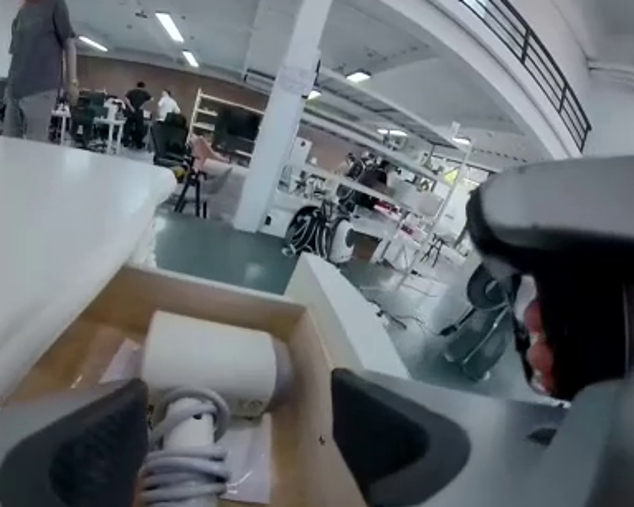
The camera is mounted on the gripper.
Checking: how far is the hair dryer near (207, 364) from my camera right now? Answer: 14.9 cm
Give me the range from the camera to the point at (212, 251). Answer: 169.5 cm
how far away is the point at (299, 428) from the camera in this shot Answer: 18.5 cm
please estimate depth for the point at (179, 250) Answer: 152.2 cm
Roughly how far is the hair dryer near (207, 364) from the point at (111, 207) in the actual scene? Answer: 14.0 cm
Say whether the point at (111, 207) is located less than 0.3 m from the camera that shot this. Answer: Yes
